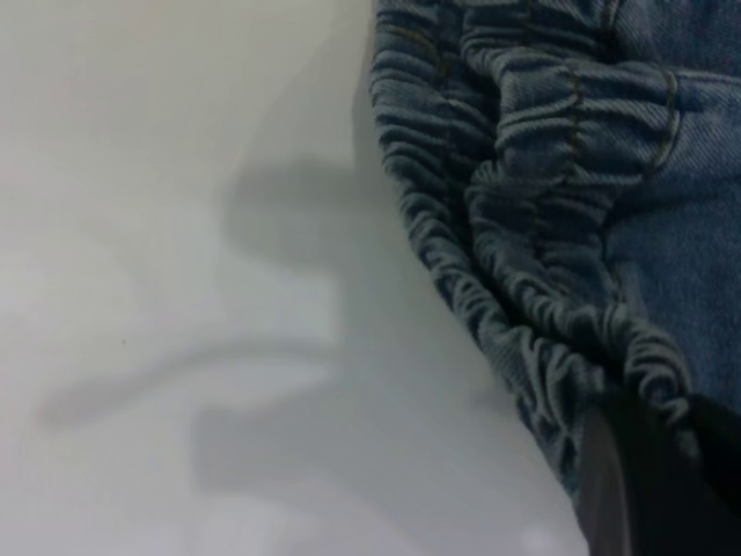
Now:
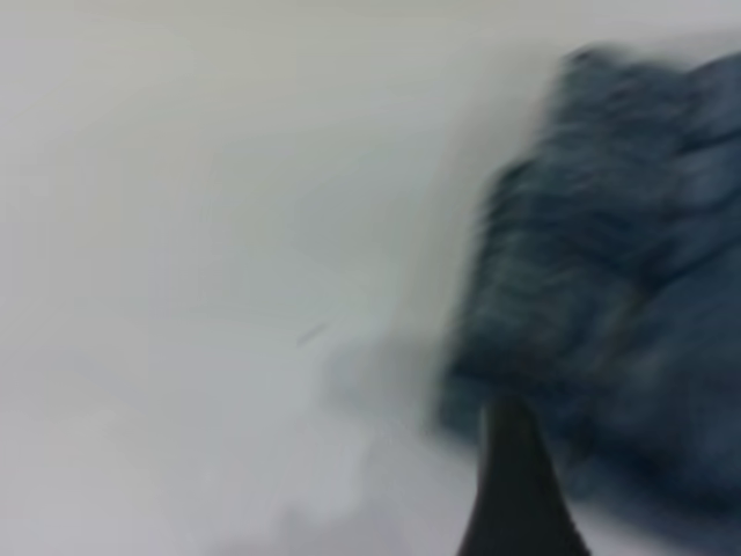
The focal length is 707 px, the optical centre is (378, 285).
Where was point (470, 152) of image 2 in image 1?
out of view
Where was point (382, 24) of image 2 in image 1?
out of view
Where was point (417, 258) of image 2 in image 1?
out of view
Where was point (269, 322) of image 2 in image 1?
out of view
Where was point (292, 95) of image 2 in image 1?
out of view
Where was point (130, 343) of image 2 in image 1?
out of view
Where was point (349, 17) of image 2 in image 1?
out of view
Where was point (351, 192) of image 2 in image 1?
out of view
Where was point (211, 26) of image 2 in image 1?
out of view
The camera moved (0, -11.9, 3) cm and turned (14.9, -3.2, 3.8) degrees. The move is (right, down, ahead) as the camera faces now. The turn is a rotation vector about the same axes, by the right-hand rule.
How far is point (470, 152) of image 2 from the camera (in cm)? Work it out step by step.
In image 1: out of view, so can't triangulate
Depth: about 35.0 cm
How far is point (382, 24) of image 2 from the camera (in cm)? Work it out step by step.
In image 1: out of view, so can't triangulate
Depth: about 38.7 cm
